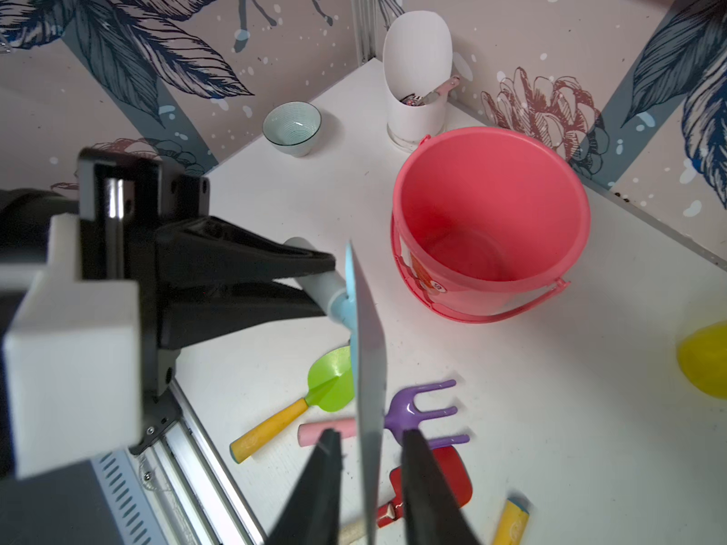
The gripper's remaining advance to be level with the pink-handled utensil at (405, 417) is 223 mm.
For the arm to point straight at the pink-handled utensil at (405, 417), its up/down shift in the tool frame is 261 mm down.
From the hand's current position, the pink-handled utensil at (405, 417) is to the right.
